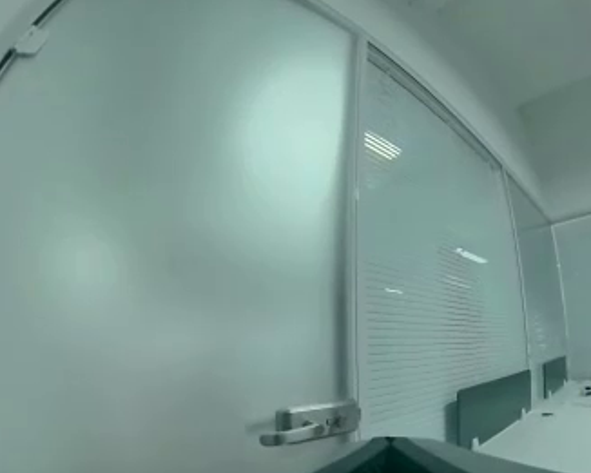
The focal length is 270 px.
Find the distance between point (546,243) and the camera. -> Point (546,243) appears at a camera distance of 1.626 meters.
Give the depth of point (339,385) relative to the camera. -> The estimated depth of point (339,385) from the camera is 0.568 meters.
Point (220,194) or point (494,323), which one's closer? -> Between point (494,323) and point (220,194), the one more in the foreground is point (220,194).
